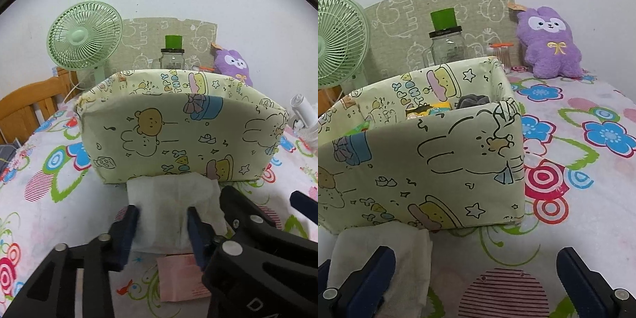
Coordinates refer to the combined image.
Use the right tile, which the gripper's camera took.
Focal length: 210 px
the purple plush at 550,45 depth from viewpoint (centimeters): 40.4
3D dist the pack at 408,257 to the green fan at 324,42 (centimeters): 42.0
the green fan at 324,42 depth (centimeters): 28.9
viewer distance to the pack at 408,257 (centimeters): 12.3
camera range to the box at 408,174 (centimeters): 12.3
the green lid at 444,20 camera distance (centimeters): 37.7
